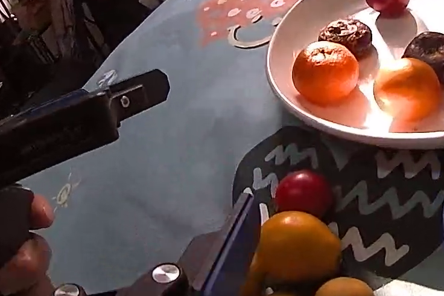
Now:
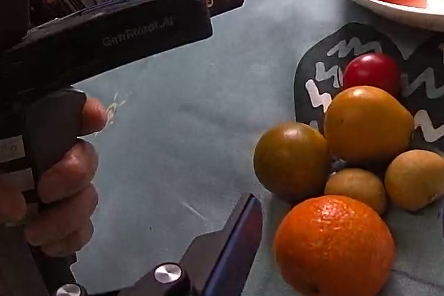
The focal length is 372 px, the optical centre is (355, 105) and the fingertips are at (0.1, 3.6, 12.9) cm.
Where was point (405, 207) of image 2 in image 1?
out of view
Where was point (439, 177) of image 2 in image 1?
out of view
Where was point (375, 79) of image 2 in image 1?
[306, 199]
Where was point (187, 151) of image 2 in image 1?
[135, 249]
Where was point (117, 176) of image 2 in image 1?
[70, 269]
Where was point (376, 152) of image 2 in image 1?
[304, 277]
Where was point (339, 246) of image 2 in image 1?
out of view
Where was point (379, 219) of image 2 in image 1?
out of view
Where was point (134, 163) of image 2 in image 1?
[86, 257]
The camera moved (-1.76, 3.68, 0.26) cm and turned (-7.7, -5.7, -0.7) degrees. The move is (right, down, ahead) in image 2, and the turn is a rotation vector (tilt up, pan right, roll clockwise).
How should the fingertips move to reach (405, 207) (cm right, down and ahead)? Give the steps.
Match in image 1: out of view, so can't triangulate
Estimated depth ≈ 15.5 cm
Right of the camera ≈ 2.2 cm
Down from the camera ≈ 4.4 cm
Offset = (right, down, depth) - fingertips = (2.2, 4.4, 15.5) - (0.1, 3.6, 12.9) = (2.1, 0.8, 2.6) cm
Between the fingers? no
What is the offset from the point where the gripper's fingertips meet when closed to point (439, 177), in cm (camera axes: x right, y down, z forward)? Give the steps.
Match in image 1: out of view, so can't triangulate
Estimated depth ≈ 15.2 cm
Right of the camera ≈ 3.6 cm
Down from the camera ≈ 3.0 cm
Offset = (right, down, depth) - fingertips = (3.6, 3.0, 15.2) - (0.1, 3.6, 12.9) = (3.5, -0.6, 2.3) cm
Between the fingers? no
